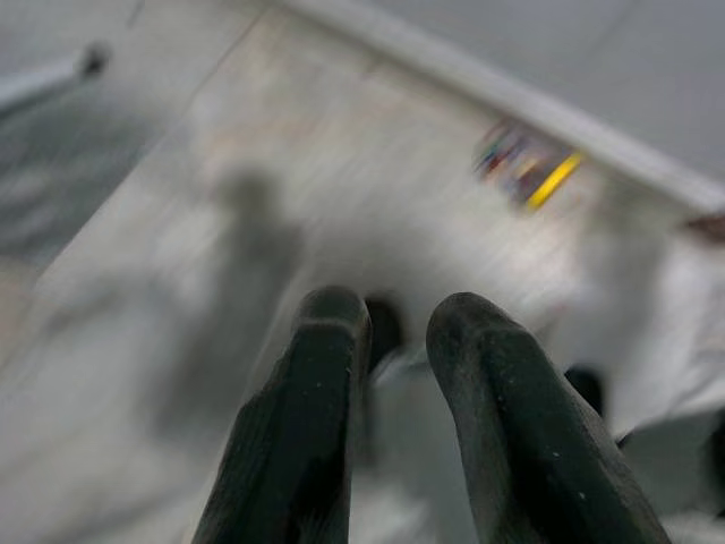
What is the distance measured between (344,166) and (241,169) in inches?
5.76

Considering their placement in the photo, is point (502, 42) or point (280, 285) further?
point (280, 285)

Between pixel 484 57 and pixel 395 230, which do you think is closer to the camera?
pixel 484 57

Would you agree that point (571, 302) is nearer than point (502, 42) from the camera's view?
No

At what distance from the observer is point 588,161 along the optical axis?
0.619 metres

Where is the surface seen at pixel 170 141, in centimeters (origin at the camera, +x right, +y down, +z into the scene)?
(-27.6, -18.4, 65.5)

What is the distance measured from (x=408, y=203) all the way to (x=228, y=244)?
26.0cm

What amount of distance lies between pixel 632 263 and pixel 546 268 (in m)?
0.126

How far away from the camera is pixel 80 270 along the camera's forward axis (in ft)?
2.099

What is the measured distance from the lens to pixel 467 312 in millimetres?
87

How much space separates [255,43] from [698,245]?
702mm

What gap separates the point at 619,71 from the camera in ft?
1.498

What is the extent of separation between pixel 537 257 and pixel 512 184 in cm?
11.0

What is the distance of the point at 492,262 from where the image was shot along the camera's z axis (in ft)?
2.134

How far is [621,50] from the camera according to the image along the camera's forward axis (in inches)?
16.92

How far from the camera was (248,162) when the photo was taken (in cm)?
65.6

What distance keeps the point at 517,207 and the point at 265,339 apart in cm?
39.8

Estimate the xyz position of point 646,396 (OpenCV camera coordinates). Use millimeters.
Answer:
(400, 178, 652)

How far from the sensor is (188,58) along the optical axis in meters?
0.662

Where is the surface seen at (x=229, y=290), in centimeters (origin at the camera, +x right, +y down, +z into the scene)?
(-18.9, 2.8, 64.4)

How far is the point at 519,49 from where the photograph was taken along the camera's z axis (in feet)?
1.616
